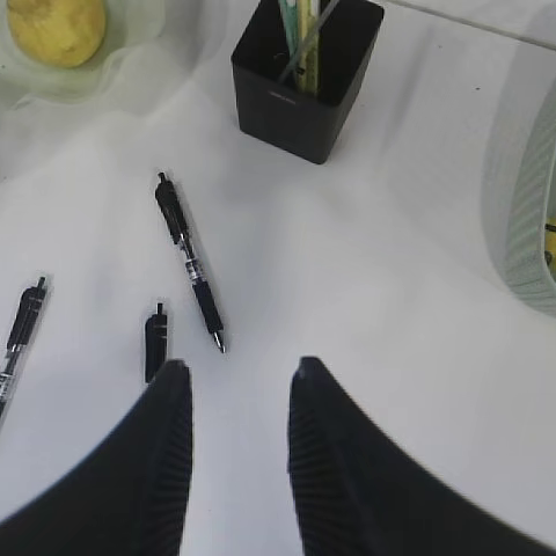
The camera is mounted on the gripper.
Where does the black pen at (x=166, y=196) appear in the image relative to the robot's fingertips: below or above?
above

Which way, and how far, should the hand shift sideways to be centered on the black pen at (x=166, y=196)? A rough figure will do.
5 cm left

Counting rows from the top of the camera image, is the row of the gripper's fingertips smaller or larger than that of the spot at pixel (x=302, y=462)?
smaller

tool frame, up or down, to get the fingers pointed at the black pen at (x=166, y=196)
down

